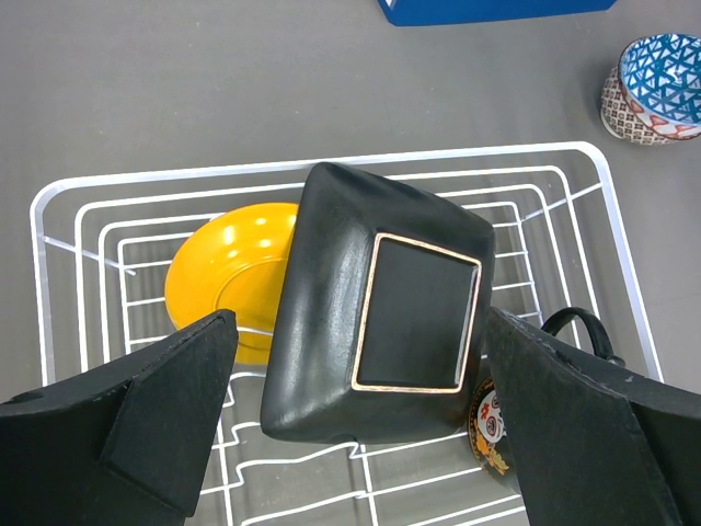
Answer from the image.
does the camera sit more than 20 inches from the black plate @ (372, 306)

no

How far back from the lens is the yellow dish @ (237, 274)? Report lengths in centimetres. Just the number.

28.1

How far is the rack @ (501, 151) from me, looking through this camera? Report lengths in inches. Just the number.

12.7

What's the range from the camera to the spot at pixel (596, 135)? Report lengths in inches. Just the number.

18.9

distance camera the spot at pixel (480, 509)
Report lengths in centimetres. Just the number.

38.1

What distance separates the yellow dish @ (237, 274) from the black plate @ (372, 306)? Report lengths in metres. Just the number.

0.091

